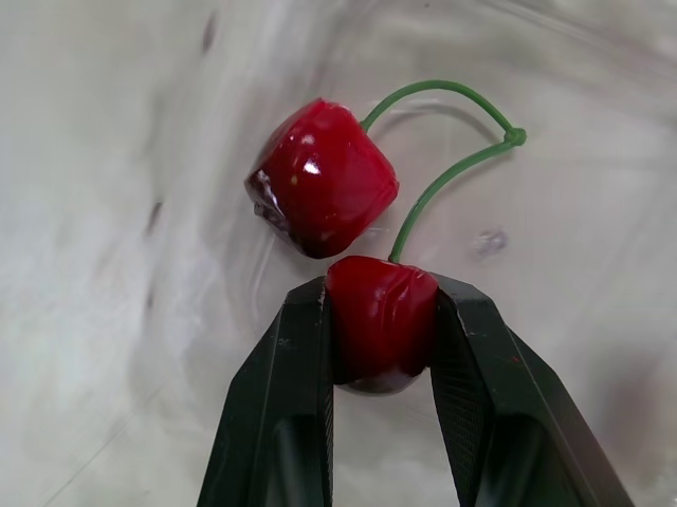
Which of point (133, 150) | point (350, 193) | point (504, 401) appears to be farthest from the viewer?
point (133, 150)

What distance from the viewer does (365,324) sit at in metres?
0.08

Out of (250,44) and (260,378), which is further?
(250,44)

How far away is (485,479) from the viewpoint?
6.4 centimetres

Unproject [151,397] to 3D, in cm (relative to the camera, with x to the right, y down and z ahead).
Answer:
(-5.8, 4.5, 12.8)

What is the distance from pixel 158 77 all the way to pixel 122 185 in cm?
3.2

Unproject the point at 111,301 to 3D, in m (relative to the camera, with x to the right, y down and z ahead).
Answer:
(-0.069, 0.014, 0.125)

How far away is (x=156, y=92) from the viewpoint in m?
0.11

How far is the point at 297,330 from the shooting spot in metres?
0.07

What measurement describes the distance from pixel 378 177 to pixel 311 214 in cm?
1.7

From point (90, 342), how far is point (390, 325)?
0.332 ft

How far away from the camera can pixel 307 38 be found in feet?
0.35

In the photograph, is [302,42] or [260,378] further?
[302,42]

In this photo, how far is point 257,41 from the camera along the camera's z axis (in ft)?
0.35

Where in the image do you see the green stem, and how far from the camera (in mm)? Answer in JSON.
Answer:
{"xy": [513, 136], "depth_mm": 101}

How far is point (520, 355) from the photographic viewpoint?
0.07m

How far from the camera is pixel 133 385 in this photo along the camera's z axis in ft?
0.42

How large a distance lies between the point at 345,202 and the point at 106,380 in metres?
0.10
